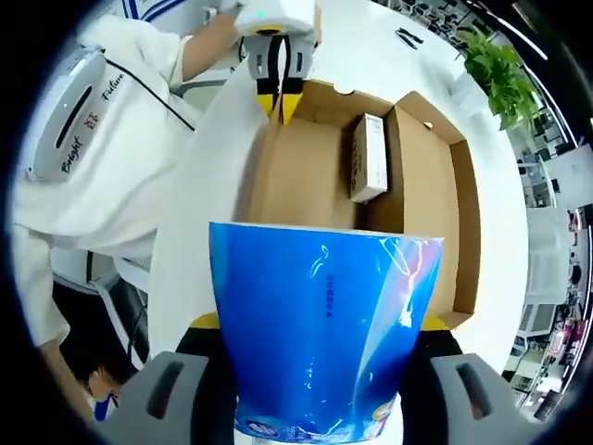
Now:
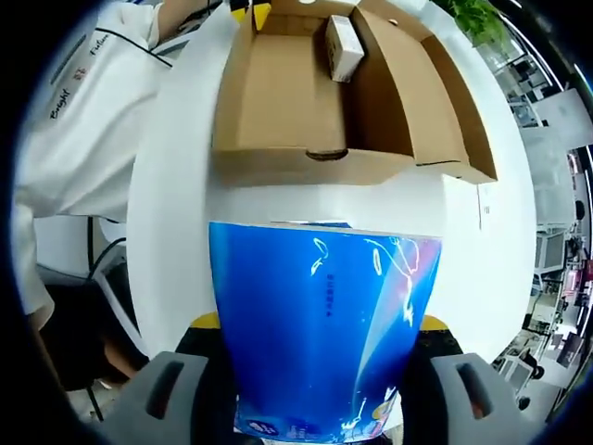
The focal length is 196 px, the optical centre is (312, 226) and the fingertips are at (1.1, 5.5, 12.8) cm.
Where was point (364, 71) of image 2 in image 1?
[382, 207]
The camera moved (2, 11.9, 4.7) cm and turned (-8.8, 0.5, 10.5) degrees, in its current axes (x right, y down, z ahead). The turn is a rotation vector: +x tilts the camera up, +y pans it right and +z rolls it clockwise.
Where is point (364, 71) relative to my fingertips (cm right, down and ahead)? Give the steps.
In image 1: (382, 207)
Lens distortion: too large to triangulate
Estimated depth ≈ 18.0 cm
Right of the camera ≈ 6.5 cm
Down from the camera ≈ -19.1 cm
Offset = (right, down, depth) − fingertips = (6.5, -19.1, 18.0) − (1.1, 5.5, 12.8) = (5.4, -24.6, 5.2) cm
Between the fingers? no
